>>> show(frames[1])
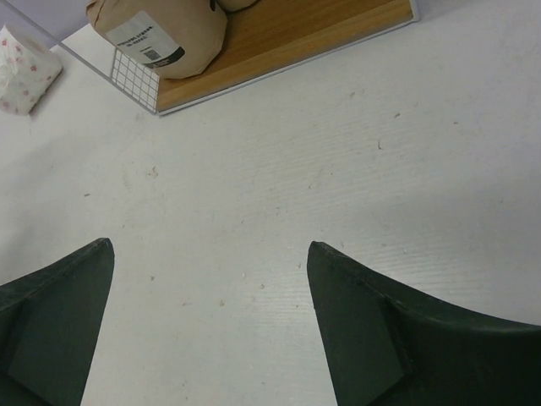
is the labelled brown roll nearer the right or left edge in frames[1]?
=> Left
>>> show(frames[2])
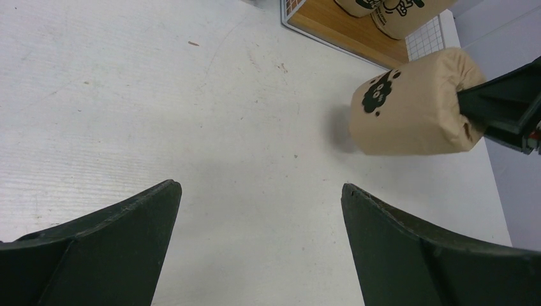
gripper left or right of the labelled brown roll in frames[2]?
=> Left
